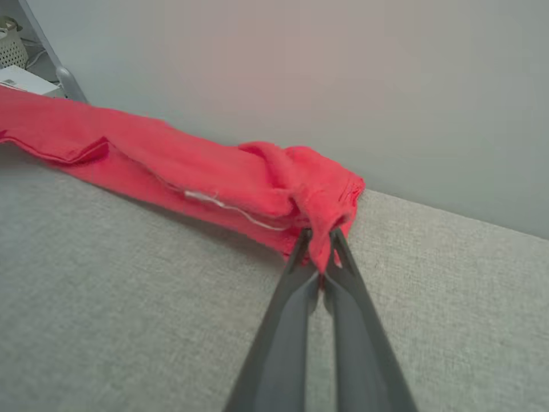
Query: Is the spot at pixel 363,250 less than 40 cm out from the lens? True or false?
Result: True.
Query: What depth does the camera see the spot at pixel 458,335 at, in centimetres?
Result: Around 14 cm.
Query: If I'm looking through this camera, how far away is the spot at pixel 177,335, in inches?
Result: Around 5 in.
